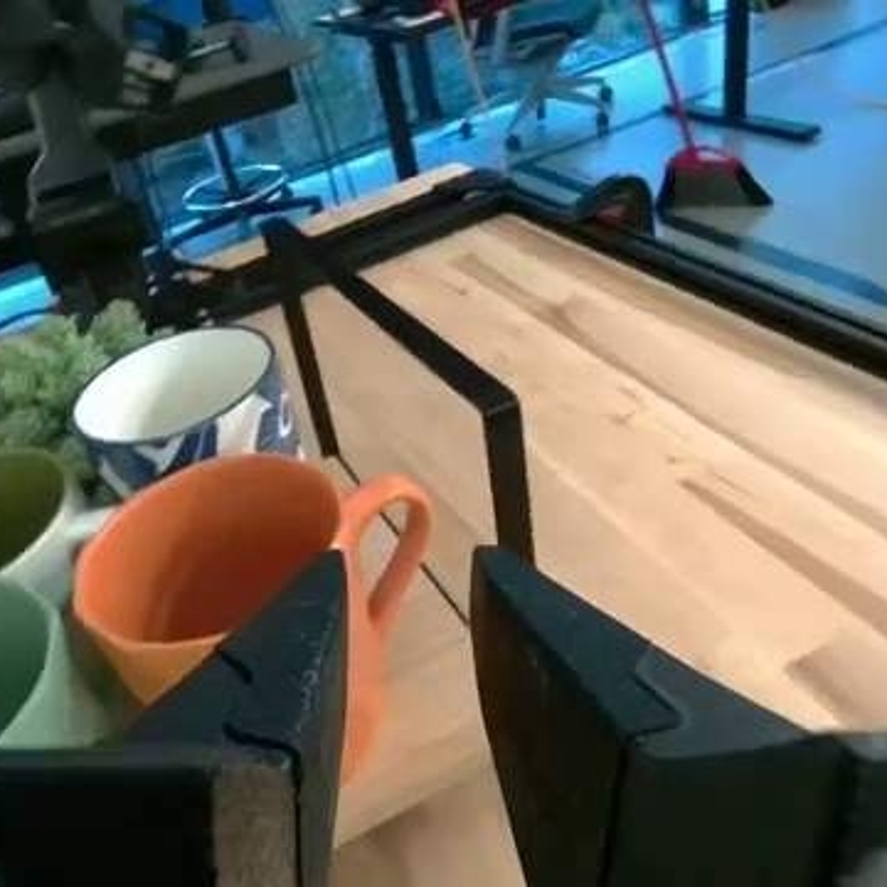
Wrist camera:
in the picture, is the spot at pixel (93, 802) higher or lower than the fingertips lower
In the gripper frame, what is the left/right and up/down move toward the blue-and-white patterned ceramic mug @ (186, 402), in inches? 2.9 inches left and 1.8 inches down
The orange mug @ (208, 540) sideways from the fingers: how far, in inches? 2.2 inches left
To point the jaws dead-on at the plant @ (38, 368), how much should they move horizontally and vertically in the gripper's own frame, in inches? 6.5 inches left and 2.0 inches down
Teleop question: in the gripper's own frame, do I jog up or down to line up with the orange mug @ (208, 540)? down
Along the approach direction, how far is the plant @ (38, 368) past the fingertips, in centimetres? 30.0 centimetres
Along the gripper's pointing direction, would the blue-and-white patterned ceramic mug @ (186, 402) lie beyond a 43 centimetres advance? no
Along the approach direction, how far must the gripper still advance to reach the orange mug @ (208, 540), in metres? 0.162 metres
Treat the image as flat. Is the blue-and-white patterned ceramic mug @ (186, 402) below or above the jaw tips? above
